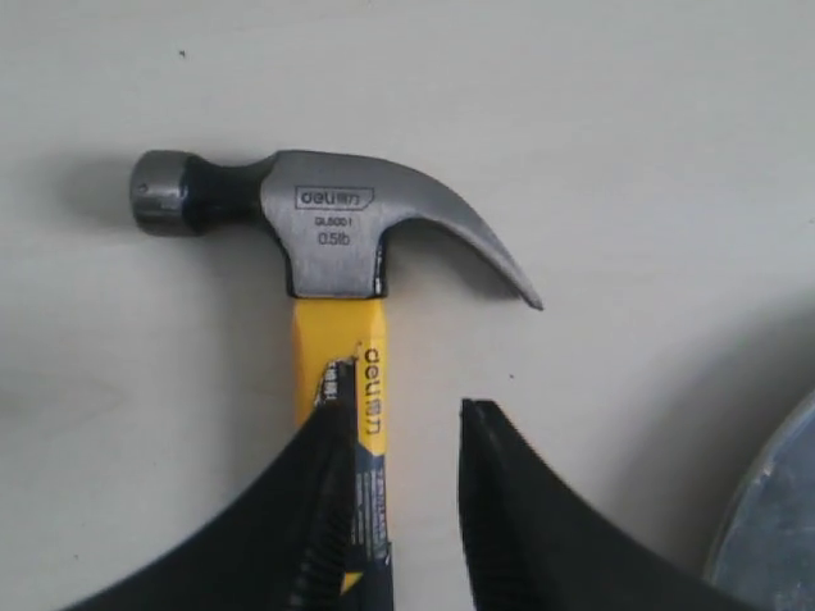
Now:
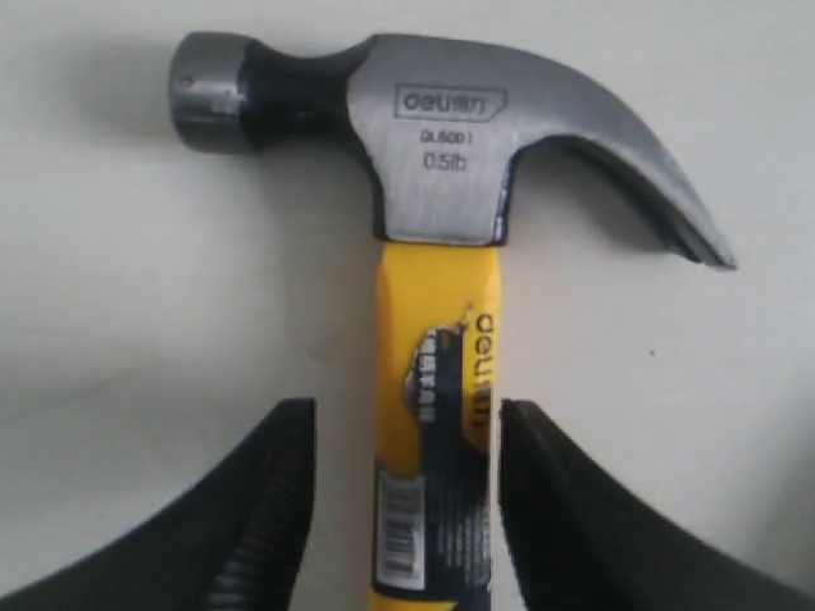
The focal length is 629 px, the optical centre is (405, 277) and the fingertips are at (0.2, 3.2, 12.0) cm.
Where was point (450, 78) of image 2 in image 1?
[333, 181]
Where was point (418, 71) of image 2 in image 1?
[310, 176]
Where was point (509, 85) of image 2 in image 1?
[375, 184]
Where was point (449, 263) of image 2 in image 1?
[342, 312]
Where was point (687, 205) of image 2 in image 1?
[504, 263]
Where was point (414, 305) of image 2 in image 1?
[318, 344]
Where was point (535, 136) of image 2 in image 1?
[396, 219]
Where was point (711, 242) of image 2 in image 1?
[523, 290]
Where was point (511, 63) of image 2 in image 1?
[376, 169]
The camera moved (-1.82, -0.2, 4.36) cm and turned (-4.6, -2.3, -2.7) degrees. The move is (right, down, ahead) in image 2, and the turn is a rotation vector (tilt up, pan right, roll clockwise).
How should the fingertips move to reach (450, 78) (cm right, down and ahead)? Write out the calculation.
Same point in image 1: (333, 181)
Lens distortion: small
Without the rotation = (333, 181) rotated by (4.6, 2.3, 2.7) degrees = (363, 126)
Disparity in x = 363 - 450 = -87 px
Pixels from centre = 363 - 405 = -42 px
Depth = (focal length * move right - pixels from centre * move ahead) / disparity = (629 * (-1.82) - (-42) * 4.36) / (-87) = (-1144.78 - (-183.12)) / (-87) = -961.66 / (-87) = 11.1 cm
Right of the camera = (x - centre x) * depth / focal length = (450 - 405) * 11.1 / 629 = 0.8 cm
Down from the camera = (y - centre y) * depth / focal length = (78 - 277) * 11.1 / 629 = -3.5 cm
From the fingertips = (right, down, depth) - fingertips = (0.8, -3.5, 11.1) - (0.2, 3.2, 12.0) = (0.6, -6.7, -0.9) cm
If I closed now, would that point be between the fingertips? no
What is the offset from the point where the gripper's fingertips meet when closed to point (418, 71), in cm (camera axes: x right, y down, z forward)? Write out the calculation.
Same point in image 1: (310, 176)
Lens distortion: small
Without the rotation = (310, 176) rotated by (4.6, 2.3, 2.7) degrees = (340, 120)
Disparity in x = 340 - 418 = -78 px
Pixels from centre = 340 - 405 = -65 px
Depth = (focal length * move right - pixels from centre * move ahead) / disparity = (629 * (-1.82) - (-65) * 4.36) / (-78) = (-1144.78 - (-283.4)) / (-78) = -861.38 / (-78) = 11.0 cm
Right of the camera = (x - centre x) * depth / focal length = (418 - 405) * 11.0 / 629 = 0.2 cm
Down from the camera = (y - centre y) * depth / focal length = (71 - 277) * 11.0 / 629 = -3.6 cm
From the fingertips = (right, down, depth) - fingertips = (0.2, -3.6, 11.0) - (0.2, 3.2, 12.0) = (0.0, -6.8, -1.0) cm
If I closed now, would that point be between the fingertips? no
